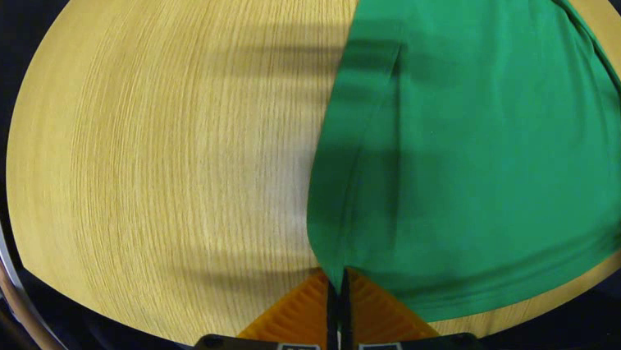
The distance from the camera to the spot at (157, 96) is 0.16 meters.
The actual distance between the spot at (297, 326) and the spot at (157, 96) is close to 0.18 meters.
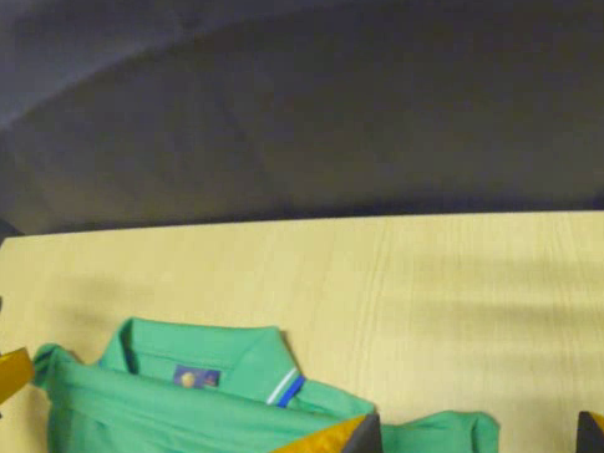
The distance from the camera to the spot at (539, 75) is 0.18 meters.
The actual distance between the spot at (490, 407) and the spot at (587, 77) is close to 0.22 meters.
